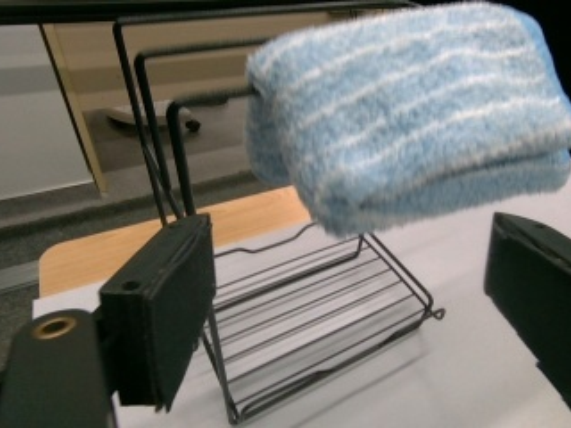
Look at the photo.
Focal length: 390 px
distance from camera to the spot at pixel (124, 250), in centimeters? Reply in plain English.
The camera sees the spot at pixel (124, 250) at a depth of 46.0 centimeters.

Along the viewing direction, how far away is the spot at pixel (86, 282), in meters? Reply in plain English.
Seen from the camera, the spot at pixel (86, 282) lies at a depth of 0.422 meters.

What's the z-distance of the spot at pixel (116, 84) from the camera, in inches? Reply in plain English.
The depth of the spot at pixel (116, 84) is 50.7 inches.

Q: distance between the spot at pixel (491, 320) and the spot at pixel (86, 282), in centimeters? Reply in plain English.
distance from the spot at pixel (491, 320) to the spot at pixel (86, 282) is roughly 42.6 centimeters

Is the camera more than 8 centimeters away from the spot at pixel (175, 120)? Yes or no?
Yes

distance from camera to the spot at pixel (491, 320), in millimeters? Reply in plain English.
From the viewpoint of this photo, the spot at pixel (491, 320) is 384 millimeters away.

